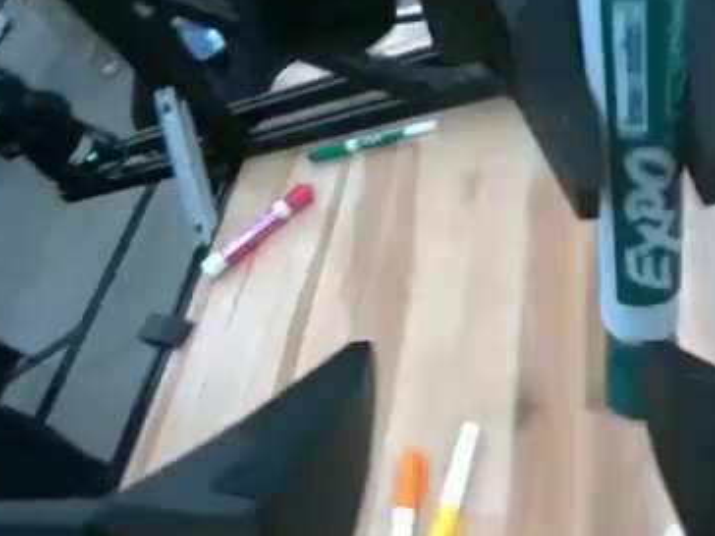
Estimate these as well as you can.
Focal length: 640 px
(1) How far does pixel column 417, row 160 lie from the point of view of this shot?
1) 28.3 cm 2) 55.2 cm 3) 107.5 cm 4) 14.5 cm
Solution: 2)
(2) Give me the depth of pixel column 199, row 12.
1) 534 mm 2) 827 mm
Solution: 1)
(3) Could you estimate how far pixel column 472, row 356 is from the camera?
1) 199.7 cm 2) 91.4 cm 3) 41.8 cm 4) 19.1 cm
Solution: 3)
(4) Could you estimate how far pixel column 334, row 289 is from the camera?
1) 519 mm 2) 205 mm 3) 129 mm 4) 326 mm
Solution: 1)
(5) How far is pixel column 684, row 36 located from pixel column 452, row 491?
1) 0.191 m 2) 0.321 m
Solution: 2)
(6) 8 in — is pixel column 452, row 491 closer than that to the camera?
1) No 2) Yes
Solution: 1)
